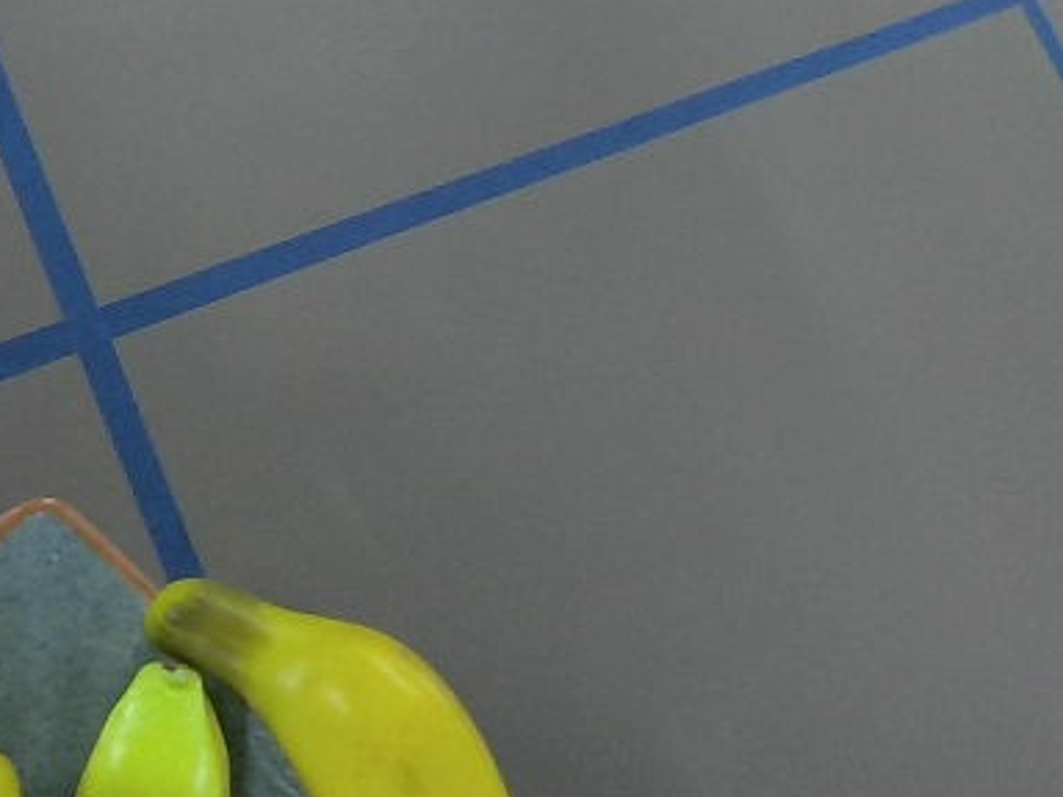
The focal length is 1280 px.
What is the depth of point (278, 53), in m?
0.406
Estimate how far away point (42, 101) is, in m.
0.377
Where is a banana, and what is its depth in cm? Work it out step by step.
Position in the image: (388, 754)
Endpoints: (301, 775), (434, 671)
Apparent size = √((434 - 301)² + (775 - 671)²) = 169 px
True size ≈ 3.3 cm
Distance = focal length × true size / apparent size = 1280 × 3.3 / 169 = 25.0 cm
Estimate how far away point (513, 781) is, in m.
0.359
